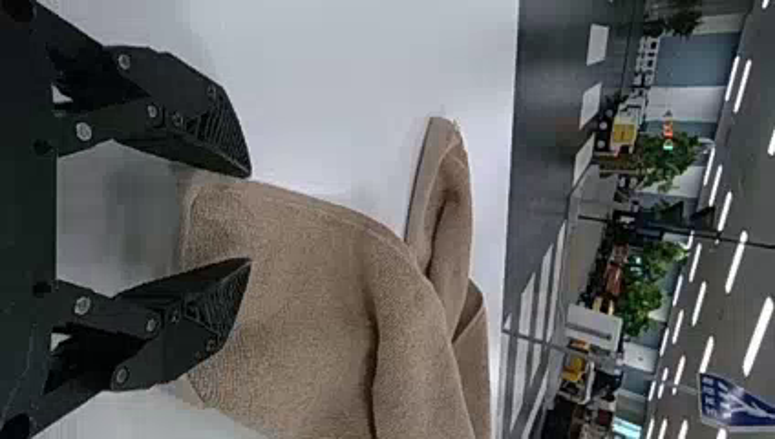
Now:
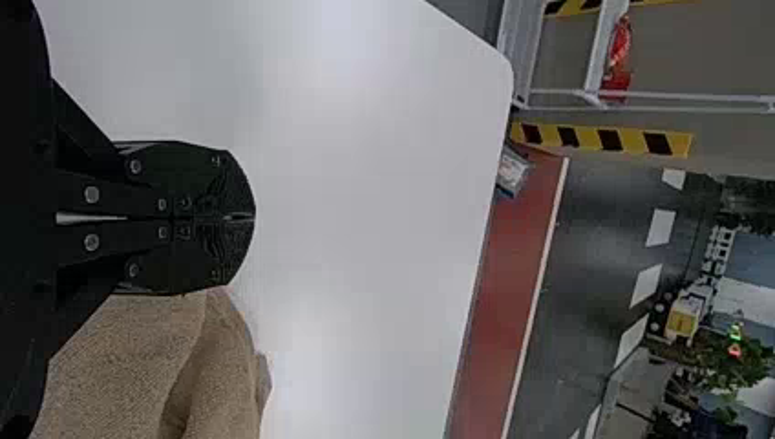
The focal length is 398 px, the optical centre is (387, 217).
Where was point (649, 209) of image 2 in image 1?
[587, 28]
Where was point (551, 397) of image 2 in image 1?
[527, 219]
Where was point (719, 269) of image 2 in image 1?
[648, 80]
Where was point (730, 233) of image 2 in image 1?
[655, 41]
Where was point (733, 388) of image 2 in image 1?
[669, 178]
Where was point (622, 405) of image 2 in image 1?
[583, 216]
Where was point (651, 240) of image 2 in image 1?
[591, 58]
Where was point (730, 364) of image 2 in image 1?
[664, 159]
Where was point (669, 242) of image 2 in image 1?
[606, 58]
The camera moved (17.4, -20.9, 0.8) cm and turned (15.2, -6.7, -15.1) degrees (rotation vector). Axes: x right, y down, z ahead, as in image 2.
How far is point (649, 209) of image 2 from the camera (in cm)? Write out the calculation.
Match in image 1: (587, 28)
Lens distortion: small
Without the rotation = (587, 28) rotated by (-15.2, 6.7, 15.1) degrees = (662, 198)
Shift in x = 662 − 649 = 13 px
Pixels from centre = 662 − 387 = 275 px
Depth = (focal length × move right − pixels from centre × move ahead) ÷ shift = (398 × 17.4 − 275 × 0.8) ÷ 13 = (6925.2 − 220) ÷ 13 = 6705.2 ÷ 13 = 515.8 cm
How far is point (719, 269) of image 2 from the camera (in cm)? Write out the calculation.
Match in image 1: (648, 80)
Lens distortion: small
Without the rotation = (648, 80) rotated by (-15.2, 6.7, 15.1) degrees = (725, 264)
Shift in x = 725 − 719 = 6 px, too small to triangulate
Depth ≈ 1160.3 cm
